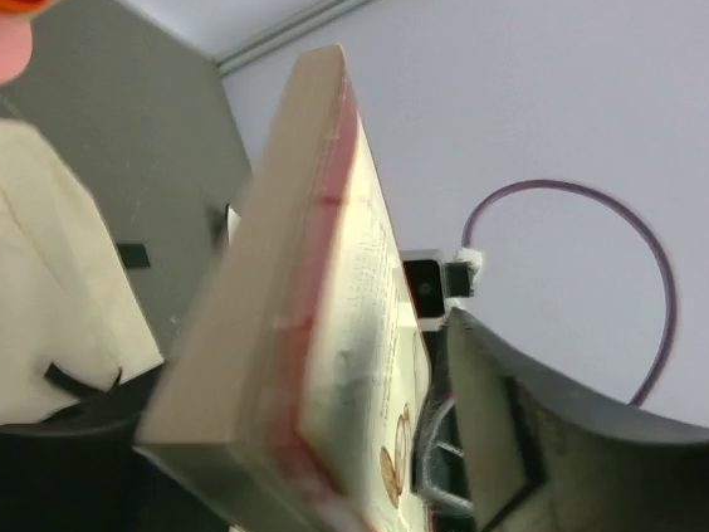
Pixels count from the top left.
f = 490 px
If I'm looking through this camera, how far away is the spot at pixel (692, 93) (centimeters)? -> 69.9 centimeters.
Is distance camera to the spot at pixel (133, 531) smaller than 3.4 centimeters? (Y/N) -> N.
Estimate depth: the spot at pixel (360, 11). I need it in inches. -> 31.7 inches.
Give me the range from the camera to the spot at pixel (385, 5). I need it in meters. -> 0.794 meters.
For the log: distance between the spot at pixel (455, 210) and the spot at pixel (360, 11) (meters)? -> 0.366 meters.
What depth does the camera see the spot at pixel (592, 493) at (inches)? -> 2.5 inches.
